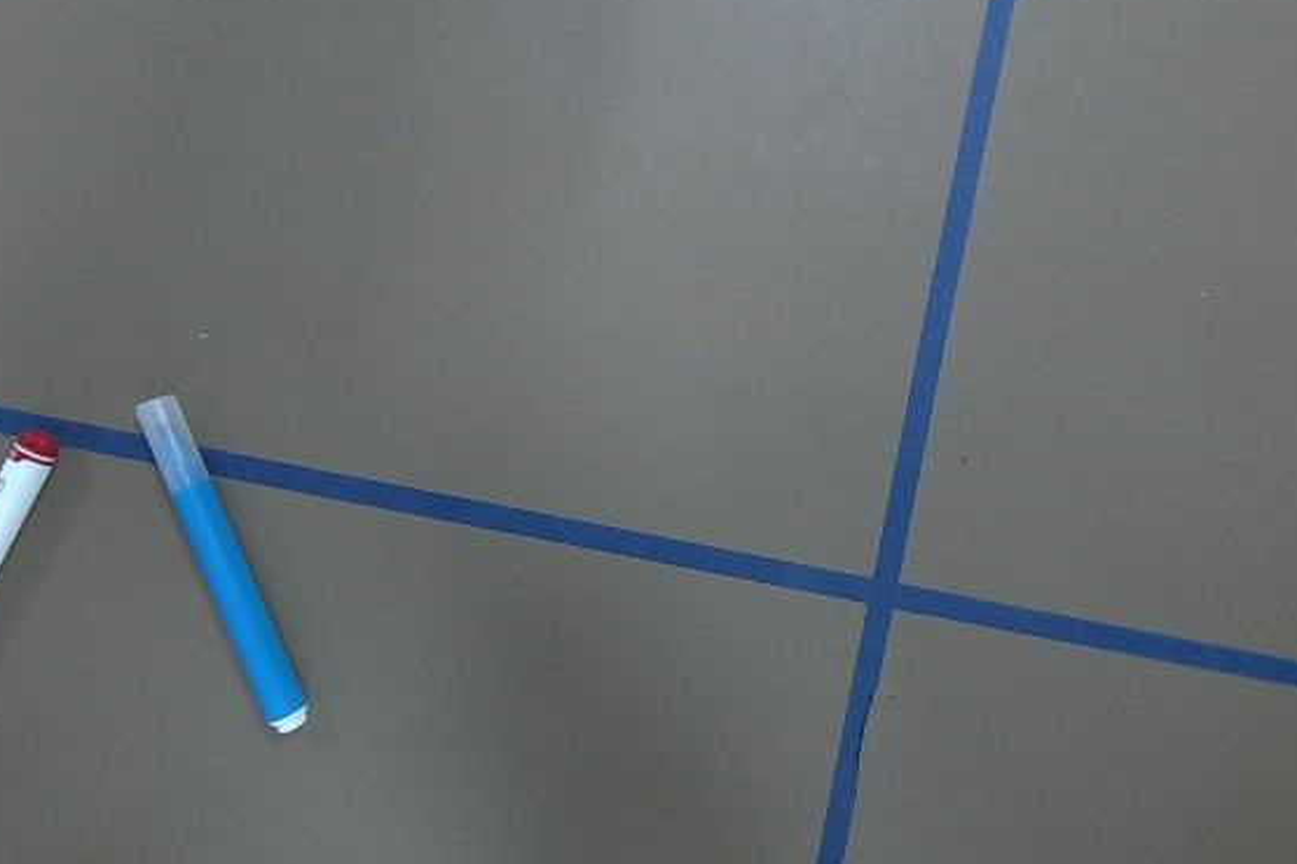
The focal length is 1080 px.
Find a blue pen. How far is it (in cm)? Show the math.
Pixel: (270, 670)
Edges: (153, 398), (294, 728)
Size in pixels = √((294 - 153)² + (728 - 398)²) = 359 px
True size ≈ 13.3 cm
Depth = focal length · true size / size in pixels = 1080 · 13.3 / 359 = 40.0 cm
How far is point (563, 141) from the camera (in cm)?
42.0
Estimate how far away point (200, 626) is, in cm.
41.2
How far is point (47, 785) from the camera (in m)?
0.41
